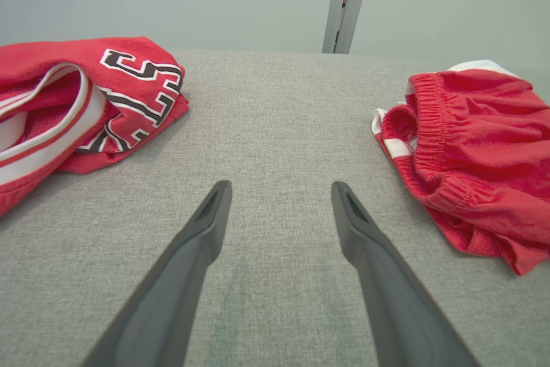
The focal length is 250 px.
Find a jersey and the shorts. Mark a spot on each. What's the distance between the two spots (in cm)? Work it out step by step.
Jersey: pixel (50, 112), depth ≈ 16.1 cm
Shorts: pixel (487, 147), depth ≈ 16.2 cm
Difference in the image plane ≈ 29.2 cm
Depth difference = 16.2 - 16.1 = 0.1 cm
Distance = √(difference in the image plane² + depth difference²) = √(29.2² + 0.1²) = 29.2 cm
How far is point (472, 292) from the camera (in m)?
0.14
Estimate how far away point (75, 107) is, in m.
0.15
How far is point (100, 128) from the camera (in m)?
0.17
